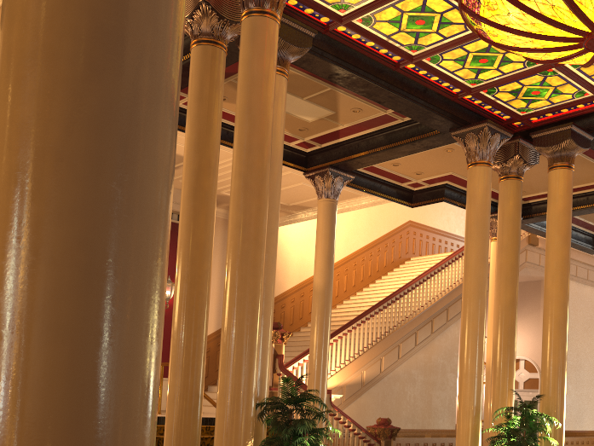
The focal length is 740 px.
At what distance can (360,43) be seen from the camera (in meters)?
9.42

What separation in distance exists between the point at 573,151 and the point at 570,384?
1219cm

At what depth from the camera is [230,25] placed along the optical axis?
788 cm

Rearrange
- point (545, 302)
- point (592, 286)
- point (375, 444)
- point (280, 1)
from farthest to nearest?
1. point (592, 286)
2. point (375, 444)
3. point (545, 302)
4. point (280, 1)

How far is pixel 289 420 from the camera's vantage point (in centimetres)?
694

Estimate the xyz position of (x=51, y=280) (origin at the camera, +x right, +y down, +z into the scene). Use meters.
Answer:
(-0.43, 0.10, 1.31)

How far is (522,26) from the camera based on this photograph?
7918 millimetres

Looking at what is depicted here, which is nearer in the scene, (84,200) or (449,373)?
(84,200)

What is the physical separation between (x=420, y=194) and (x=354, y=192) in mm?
1502

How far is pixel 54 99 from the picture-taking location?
139 cm

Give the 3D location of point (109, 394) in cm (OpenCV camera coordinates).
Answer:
(-33, 31, 131)

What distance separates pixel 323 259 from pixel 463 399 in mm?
3866

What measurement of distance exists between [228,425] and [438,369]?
11.3 meters

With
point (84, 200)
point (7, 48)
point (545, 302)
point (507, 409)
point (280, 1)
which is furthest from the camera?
point (545, 302)

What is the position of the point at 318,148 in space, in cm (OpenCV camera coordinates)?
(36, -124, 1313)

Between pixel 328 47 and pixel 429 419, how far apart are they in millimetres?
10034

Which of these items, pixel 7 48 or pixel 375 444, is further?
pixel 375 444

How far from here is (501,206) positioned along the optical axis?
1135 cm

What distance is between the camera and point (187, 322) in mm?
7130

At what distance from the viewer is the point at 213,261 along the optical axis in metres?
17.6

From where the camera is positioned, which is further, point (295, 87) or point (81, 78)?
point (295, 87)

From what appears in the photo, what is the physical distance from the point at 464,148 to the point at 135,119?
32.9 ft

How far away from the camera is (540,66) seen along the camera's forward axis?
969cm
